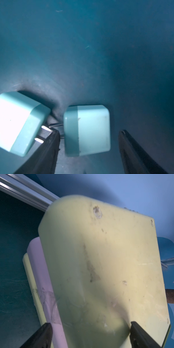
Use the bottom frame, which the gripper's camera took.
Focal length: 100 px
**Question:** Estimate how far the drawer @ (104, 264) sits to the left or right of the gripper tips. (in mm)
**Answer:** right by 11 millimeters

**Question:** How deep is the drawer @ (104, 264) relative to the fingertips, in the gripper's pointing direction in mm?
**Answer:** 10 millimeters

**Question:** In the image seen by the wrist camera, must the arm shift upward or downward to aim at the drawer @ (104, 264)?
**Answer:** up

